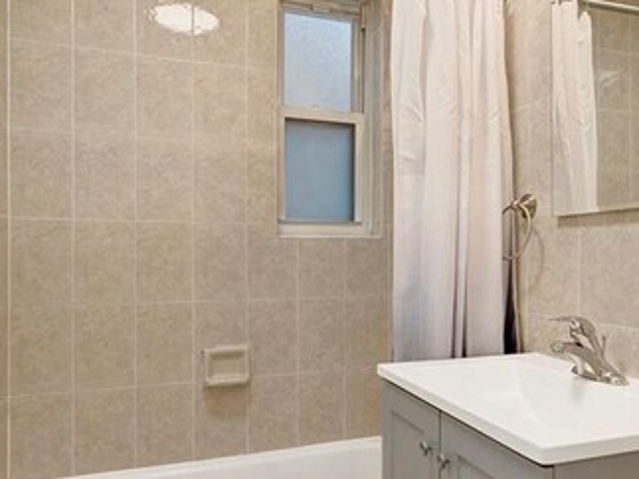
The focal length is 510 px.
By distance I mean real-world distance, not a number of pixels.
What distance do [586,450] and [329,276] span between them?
1513 mm

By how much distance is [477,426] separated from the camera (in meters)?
0.90

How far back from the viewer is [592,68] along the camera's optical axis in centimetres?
134

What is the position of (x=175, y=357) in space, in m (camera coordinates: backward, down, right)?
(-2.03, 0.46, -0.55)

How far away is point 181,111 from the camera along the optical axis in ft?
6.76

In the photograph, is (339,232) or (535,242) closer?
(535,242)

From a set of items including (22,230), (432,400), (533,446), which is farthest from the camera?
(22,230)

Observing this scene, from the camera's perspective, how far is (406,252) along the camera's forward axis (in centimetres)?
159

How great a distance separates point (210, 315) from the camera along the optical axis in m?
2.07

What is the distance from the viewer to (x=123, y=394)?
1982mm

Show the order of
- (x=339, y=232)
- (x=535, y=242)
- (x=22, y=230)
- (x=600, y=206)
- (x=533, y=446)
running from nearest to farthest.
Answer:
(x=533, y=446), (x=600, y=206), (x=535, y=242), (x=22, y=230), (x=339, y=232)

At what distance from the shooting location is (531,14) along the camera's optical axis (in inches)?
62.5

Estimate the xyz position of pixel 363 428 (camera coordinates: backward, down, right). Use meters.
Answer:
(-2.23, 0.84, 0.20)

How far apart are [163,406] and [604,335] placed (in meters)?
1.59

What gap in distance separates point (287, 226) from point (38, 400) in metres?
1.13

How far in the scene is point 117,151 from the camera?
6.55 ft

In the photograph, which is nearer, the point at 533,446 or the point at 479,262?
the point at 533,446

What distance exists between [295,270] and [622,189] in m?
1.30

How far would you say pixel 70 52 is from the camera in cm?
197

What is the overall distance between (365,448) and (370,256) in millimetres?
827

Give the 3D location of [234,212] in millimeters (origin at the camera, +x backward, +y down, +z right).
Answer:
(-2113, -103, -331)

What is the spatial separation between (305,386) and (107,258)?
93 centimetres

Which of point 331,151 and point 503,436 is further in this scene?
point 331,151
